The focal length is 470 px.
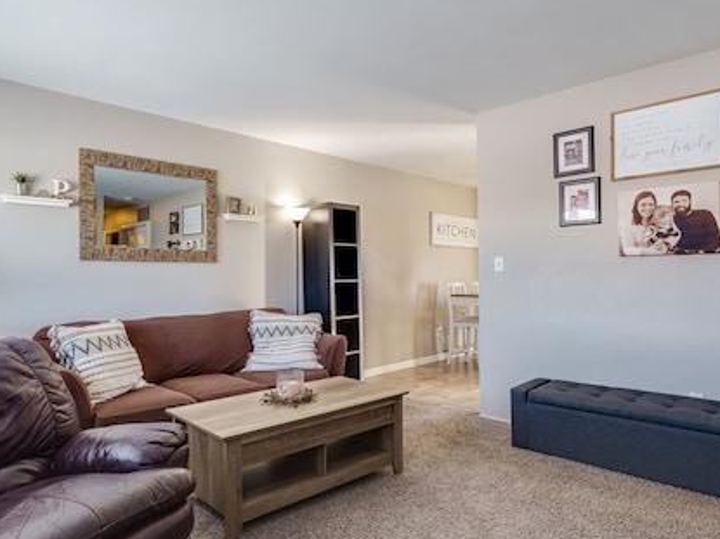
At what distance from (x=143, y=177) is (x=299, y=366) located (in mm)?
1913

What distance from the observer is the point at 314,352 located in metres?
3.72

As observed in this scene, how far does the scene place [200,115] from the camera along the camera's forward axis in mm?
3730

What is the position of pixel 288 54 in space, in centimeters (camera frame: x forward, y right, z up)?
(277, -43, 126)

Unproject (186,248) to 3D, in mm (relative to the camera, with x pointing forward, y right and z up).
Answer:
(3853, -1457, 173)

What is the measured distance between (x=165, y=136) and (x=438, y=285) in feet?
12.9

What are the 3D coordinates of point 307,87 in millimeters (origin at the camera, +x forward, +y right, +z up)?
(3258, -371, 1250)

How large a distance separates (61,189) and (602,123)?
374 cm

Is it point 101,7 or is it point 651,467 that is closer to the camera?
point 101,7

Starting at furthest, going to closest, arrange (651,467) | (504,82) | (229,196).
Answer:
(229,196) > (504,82) > (651,467)

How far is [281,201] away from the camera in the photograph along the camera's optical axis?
4608mm

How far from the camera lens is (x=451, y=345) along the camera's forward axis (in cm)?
600

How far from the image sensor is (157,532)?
4.74 feet

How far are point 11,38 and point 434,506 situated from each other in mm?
3294

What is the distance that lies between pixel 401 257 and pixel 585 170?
8.88 ft

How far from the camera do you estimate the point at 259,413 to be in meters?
2.32

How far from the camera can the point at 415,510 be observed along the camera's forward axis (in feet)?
7.64

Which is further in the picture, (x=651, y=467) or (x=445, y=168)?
(x=445, y=168)

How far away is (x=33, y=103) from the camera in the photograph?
3058 millimetres

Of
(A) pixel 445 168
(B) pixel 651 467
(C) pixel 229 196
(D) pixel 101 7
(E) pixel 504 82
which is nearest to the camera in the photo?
(D) pixel 101 7

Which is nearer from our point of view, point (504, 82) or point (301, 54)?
point (301, 54)

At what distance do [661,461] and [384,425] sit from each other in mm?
1505

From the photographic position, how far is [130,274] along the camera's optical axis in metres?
3.53
